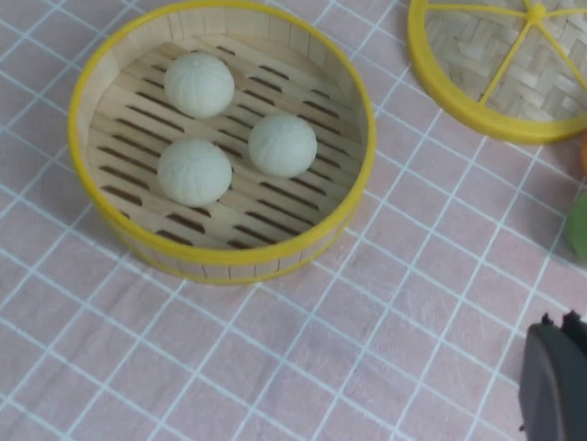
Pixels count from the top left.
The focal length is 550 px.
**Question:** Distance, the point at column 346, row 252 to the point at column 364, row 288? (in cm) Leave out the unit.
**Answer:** 3.2

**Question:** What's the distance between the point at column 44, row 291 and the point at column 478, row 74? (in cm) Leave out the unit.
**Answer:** 38.6

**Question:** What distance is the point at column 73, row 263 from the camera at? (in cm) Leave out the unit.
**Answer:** 41.1

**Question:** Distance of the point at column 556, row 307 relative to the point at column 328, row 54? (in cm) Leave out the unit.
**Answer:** 27.4

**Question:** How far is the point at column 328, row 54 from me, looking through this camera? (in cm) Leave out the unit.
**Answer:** 45.1

